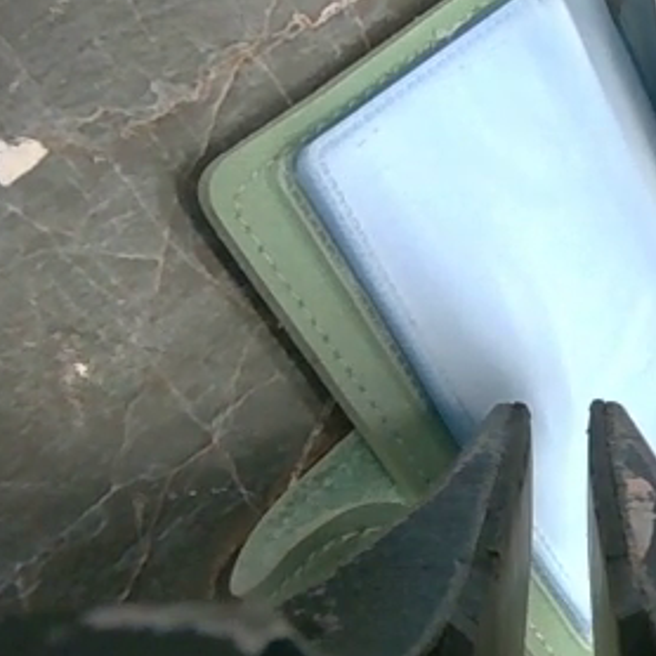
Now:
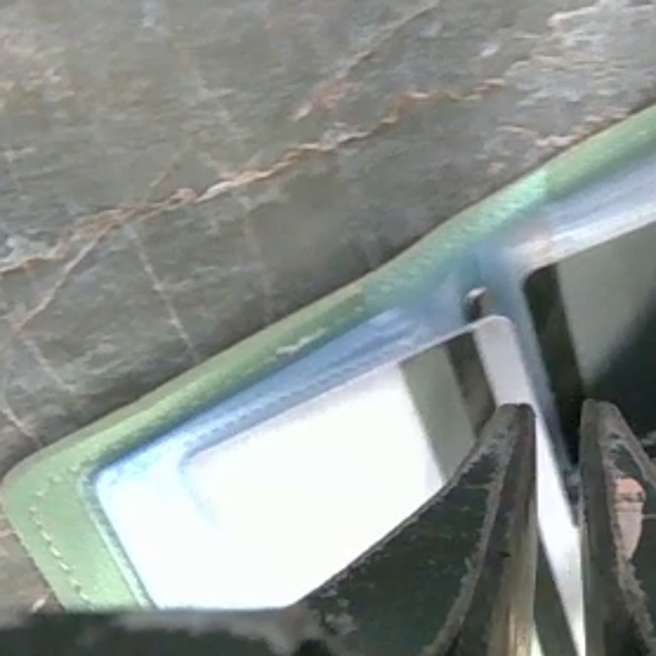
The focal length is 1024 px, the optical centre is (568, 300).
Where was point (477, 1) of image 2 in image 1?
out of view
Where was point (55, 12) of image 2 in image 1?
out of view
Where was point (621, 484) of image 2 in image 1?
on the gripper
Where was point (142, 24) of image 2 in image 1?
out of view
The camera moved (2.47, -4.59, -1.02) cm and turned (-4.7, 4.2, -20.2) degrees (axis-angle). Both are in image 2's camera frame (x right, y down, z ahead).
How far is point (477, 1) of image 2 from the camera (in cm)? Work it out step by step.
In image 1: out of view, so can't triangulate
Depth by eye ≈ 16.6 cm
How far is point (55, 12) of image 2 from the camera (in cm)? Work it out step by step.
In image 1: out of view, so can't triangulate
Depth by eye ≈ 12.4 cm
